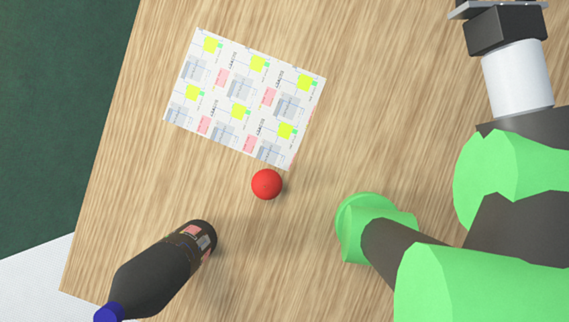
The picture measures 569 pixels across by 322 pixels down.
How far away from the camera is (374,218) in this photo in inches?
20.05

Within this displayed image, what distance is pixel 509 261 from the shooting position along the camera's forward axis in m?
0.197

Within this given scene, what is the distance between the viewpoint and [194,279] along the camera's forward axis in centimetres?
67.7

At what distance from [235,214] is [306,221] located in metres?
0.155

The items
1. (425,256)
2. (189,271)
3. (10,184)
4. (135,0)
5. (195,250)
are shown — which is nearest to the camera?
(425,256)

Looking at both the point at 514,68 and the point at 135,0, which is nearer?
the point at 514,68

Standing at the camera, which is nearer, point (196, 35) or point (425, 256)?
point (425, 256)

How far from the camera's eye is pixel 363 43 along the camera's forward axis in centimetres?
62.1

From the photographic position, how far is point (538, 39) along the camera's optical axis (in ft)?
0.909

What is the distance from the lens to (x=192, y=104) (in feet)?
2.145

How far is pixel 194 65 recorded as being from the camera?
64.9 centimetres

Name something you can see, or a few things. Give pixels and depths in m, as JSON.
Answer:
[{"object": "bottle", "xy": [158, 273], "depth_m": 0.429}]

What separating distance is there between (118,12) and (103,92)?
0.234 m

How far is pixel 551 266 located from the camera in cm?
19.5

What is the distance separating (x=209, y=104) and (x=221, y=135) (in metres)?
0.072

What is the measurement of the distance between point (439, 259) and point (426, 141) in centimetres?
48.5

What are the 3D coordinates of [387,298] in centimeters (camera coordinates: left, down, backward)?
(-22.0, 29.4, -64.8)

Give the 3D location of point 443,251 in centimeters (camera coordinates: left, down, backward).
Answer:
(-10.5, 6.0, -19.9)
